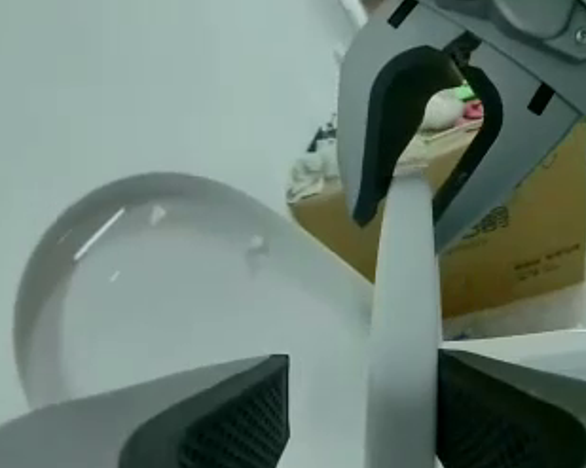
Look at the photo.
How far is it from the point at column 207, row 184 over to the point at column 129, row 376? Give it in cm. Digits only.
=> 21.0
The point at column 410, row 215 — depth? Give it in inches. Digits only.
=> 4.3
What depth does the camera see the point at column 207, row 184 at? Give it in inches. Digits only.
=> 13.1
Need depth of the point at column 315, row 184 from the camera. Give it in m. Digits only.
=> 0.826
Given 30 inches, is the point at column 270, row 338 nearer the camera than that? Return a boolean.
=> true
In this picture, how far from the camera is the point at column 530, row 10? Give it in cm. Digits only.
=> 5.6
